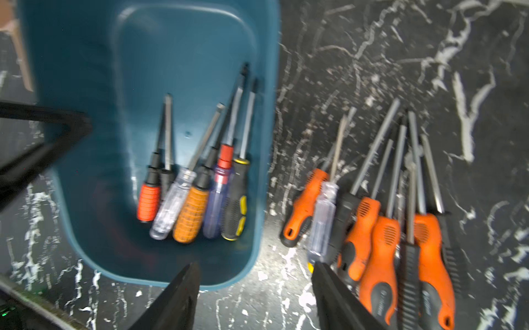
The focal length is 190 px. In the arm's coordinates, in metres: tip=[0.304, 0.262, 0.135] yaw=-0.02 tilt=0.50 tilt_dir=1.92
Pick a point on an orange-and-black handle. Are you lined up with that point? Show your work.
Orange-and-black handle: pixel (296, 226)
Going straight down, the gripper lands at: (279, 213)
Offset right in the picture ≈ 0.020 m
Offset up in the picture ≈ -0.005 m
Picture right, in the arm's axes = (cos(yaw), sin(yaw)) = (cos(-0.02), sin(-0.02)) = (1.000, -0.020)
Picture up, in the arm's axes = (-sin(yaw), cos(yaw)) = (0.020, 1.000)
Move = offset right × picture right + offset up × picture up = 0.020 × (1.000, -0.020) + (-0.005) × (0.020, 1.000) = (0.020, -0.005) m
Target = tip + move = (0.304, 0.262) + (0.020, -0.005) = (0.324, 0.257) m
Length of the move = √(0.020² + (-0.005)²) = 0.021 m
Lined up (within 0.02 m)? 0.021 ≥ 0.02, so no
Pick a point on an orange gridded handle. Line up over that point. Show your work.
Orange gridded handle: pixel (149, 194)
Going straight down, the gripper lands at: (279, 213)
Offset right in the picture ≈ -0.134 m
Offset up in the picture ≈ 0.022 m
Picture right, in the arm's axes = (cos(yaw), sin(yaw)) = (cos(-0.02), sin(-0.02)) = (1.000, -0.020)
Picture up, in the arm's axes = (-sin(yaw), cos(yaw)) = (0.020, 1.000)
Move = offset right × picture right + offset up × picture up = -0.134 × (1.000, -0.020) + 0.022 × (0.020, 1.000) = (-0.134, 0.025) m
Target = tip + move = (0.304, 0.262) + (-0.134, 0.025) = (0.170, 0.287) m
Length of the move = √((-0.134)² + 0.025²) = 0.136 m
Lined up already (within 0.02 m)? 0.136 ≥ 0.02, so no
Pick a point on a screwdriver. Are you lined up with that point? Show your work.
Screwdriver: pixel (223, 168)
Going straight down, the gripper lands at: (279, 213)
Offset right in the picture ≈ -0.054 m
Offset up in the picture ≈ 0.049 m
Picture right, in the arm's axes = (cos(yaw), sin(yaw)) = (cos(-0.02), sin(-0.02)) = (1.000, -0.020)
Picture up, in the arm's axes = (-sin(yaw), cos(yaw)) = (0.020, 1.000)
Move = offset right × picture right + offset up × picture up = -0.054 × (1.000, -0.020) + 0.049 × (0.020, 1.000) = (-0.053, 0.050) m
Target = tip + move = (0.304, 0.262) + (-0.053, 0.050) = (0.251, 0.312) m
Length of the move = √((-0.053)² + 0.050²) = 0.073 m
Lined up (within 0.02 m)? 0.073 ≥ 0.02, so no
